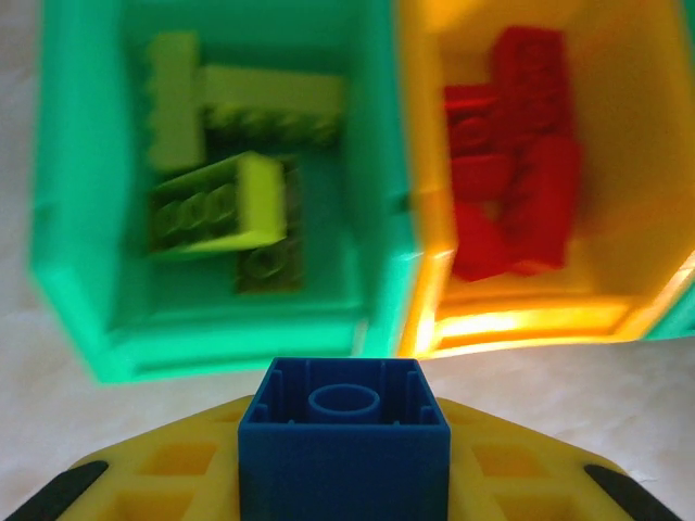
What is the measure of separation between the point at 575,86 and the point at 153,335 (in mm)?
236

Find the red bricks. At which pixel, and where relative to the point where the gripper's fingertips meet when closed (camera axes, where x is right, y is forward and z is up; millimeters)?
[516, 194], offset (87, 118, 69)

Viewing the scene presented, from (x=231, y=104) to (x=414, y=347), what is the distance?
0.432 ft

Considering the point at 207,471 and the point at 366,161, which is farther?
the point at 366,161

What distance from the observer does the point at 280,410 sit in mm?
86

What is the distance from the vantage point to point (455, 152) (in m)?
0.210

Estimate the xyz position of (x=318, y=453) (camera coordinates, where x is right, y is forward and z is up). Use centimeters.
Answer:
(-0.3, 6.2, -2.7)

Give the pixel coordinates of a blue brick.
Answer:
[345, 435]

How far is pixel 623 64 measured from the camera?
0.626 feet

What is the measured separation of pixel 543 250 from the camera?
19.8cm

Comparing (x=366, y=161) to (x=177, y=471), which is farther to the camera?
(x=366, y=161)

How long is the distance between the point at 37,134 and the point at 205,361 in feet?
0.320

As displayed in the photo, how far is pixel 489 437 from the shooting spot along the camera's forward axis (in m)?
0.072

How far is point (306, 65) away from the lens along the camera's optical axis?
0.228 m

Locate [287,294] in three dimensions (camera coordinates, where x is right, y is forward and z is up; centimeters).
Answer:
(-2.3, 18.9, -1.4)

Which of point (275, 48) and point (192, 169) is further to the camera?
point (275, 48)

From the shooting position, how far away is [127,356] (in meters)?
0.159

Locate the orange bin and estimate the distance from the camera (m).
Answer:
(522,323), 0.185 m

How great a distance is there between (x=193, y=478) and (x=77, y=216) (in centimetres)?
10.9

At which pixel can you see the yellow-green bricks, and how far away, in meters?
(218, 201), 0.168 meters

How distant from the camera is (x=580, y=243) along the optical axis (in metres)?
0.224
